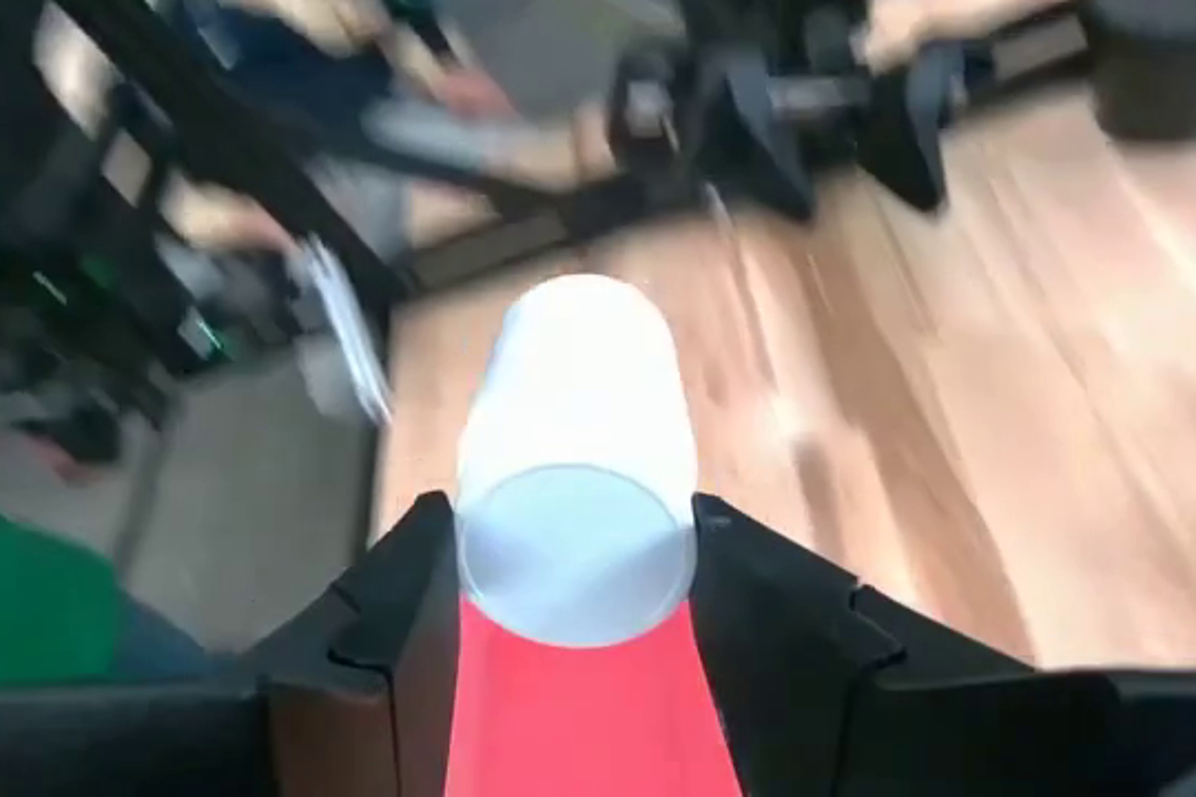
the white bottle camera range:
9.6 centimeters.
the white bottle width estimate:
3.5 centimeters.
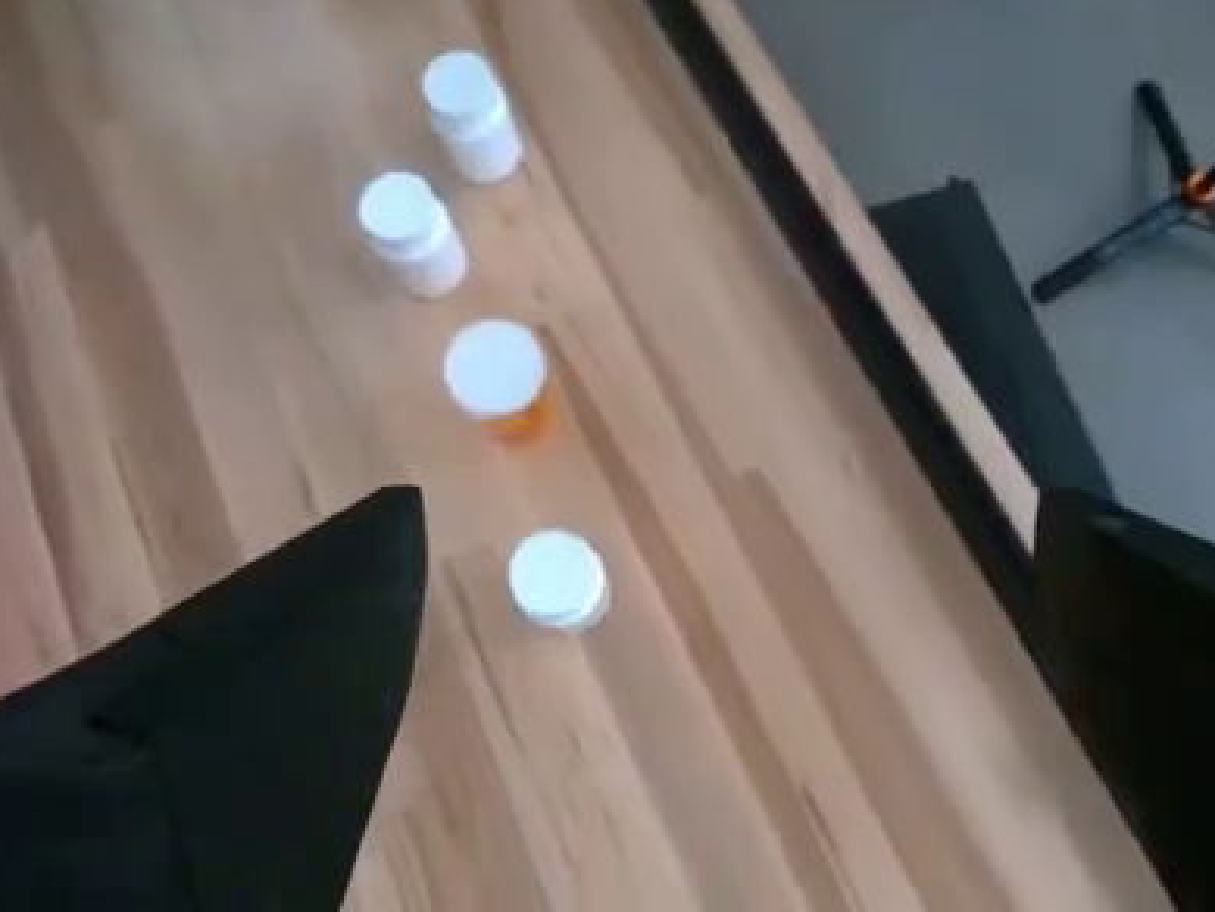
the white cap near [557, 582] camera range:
41.8 centimeters.
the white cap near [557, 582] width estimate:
3.9 centimeters.
